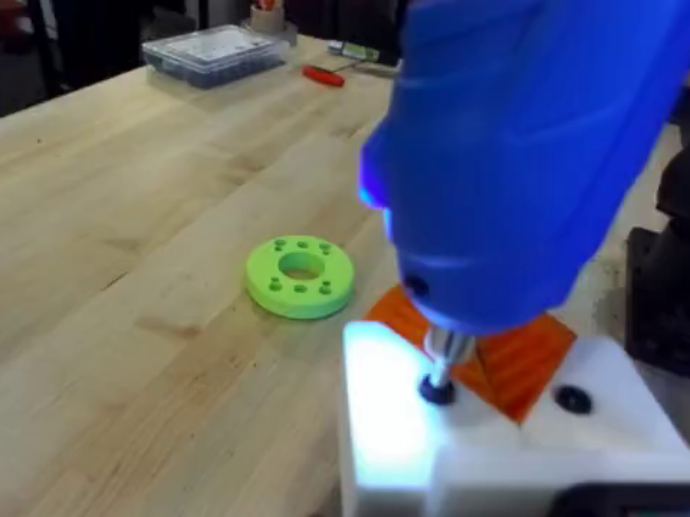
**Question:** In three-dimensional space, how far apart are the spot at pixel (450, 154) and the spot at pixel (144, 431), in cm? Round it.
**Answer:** 28 cm

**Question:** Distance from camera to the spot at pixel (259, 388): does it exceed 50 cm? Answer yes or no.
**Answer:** no

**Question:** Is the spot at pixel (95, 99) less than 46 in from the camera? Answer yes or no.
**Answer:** yes

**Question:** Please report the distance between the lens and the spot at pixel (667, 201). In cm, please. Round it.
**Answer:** 40 cm

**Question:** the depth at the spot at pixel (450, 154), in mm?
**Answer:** 93 mm

